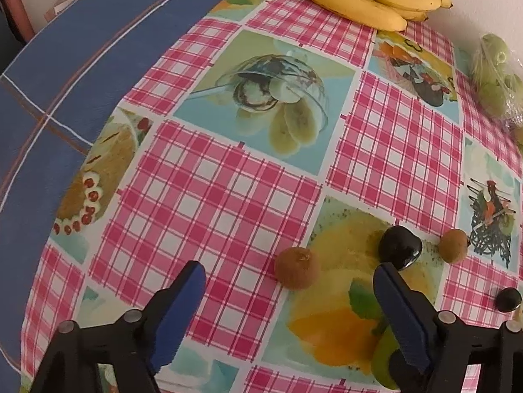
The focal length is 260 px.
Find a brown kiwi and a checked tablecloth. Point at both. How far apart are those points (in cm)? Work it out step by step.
Brown kiwi: pixel (297, 269), depth ≈ 13.1 cm
Checked tablecloth: pixel (208, 200), depth ≈ 15.5 cm
Difference in the image plane ≈ 6.5 cm
Depth difference = 15.5 - 13.1 = 2.4 cm
Straight-line distance = sqrt(difference in the image plane^2 + depth difference^2) = sqrt(6.5^2 + 2.4^2) = 6.9 cm
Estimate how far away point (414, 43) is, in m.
0.255
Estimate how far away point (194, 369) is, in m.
0.121
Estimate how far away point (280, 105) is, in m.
0.185
